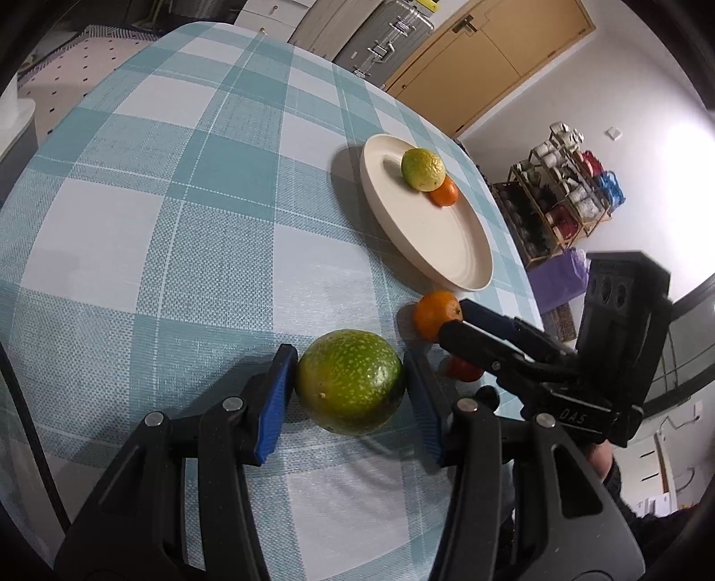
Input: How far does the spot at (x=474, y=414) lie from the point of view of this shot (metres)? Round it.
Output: 0.07 m.
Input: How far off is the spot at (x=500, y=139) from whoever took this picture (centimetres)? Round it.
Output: 247 cm.
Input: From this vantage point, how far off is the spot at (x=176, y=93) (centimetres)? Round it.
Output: 18 cm.
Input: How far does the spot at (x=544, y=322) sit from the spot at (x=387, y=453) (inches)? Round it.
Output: 80 in.
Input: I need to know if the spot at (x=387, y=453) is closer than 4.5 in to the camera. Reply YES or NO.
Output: NO.
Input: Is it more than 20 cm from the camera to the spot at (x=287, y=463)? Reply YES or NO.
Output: NO.
